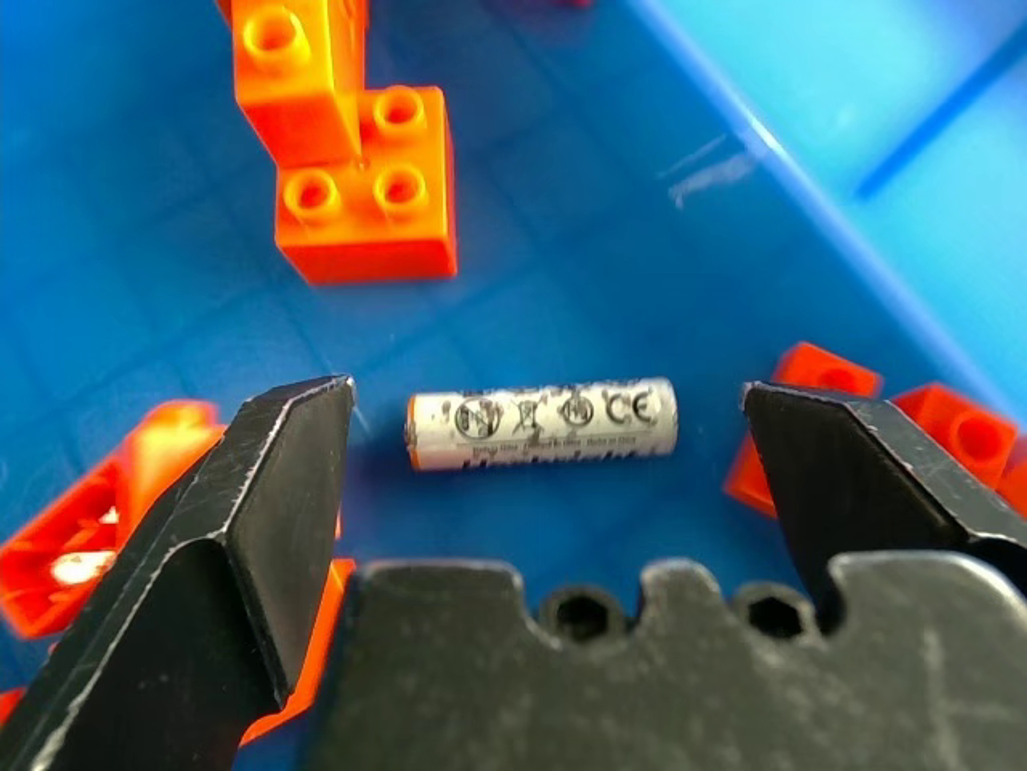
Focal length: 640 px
the silver-grey battery length estimate:
46 millimetres
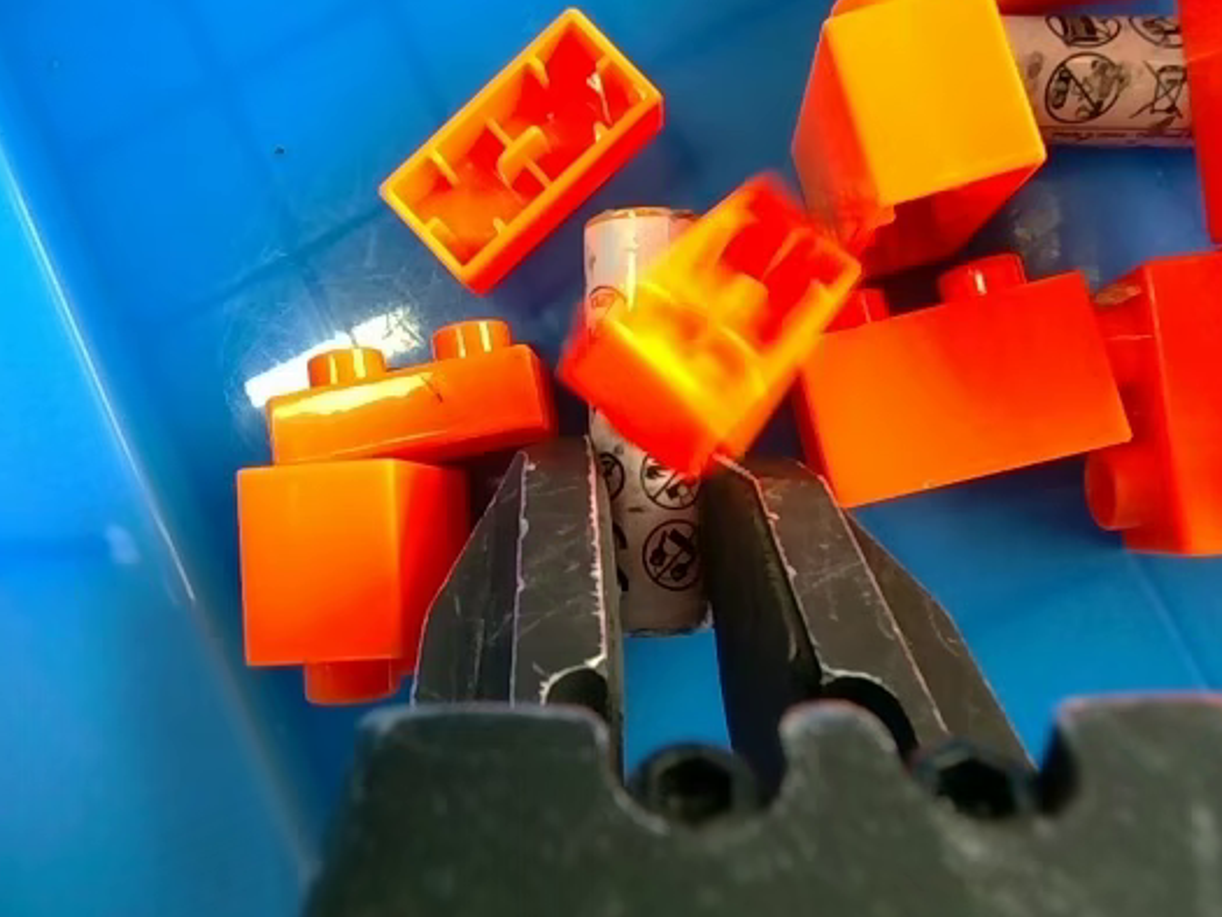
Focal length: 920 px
the small orange brick length estimate:
28 millimetres
